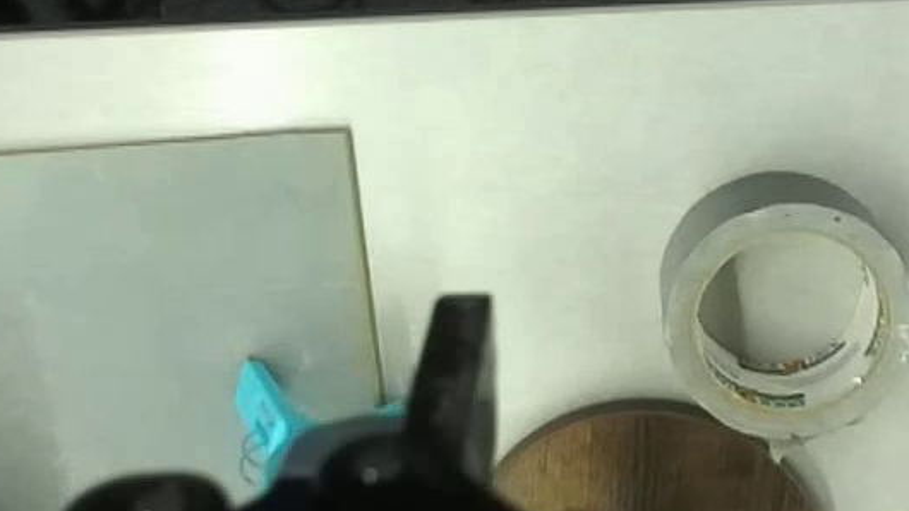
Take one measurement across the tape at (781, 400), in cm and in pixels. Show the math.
Real span: about 10.2 cm
Edges: (667, 345), (905, 266)
Apparent span = sqrt((905 - 667)^2 + (345 - 266)^2) = 251 px
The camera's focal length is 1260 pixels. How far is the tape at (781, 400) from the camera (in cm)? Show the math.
Distance from the camera = focal length * real span / apparent span = 1260 * 10.2 / 251 = 51.2 cm
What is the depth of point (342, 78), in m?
0.549
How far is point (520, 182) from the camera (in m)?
0.558
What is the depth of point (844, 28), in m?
0.537
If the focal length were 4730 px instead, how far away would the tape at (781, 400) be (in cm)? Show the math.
Distance from the camera = focal length * real span / apparent span = 4730 * 10.2 / 251 = 192.2 cm
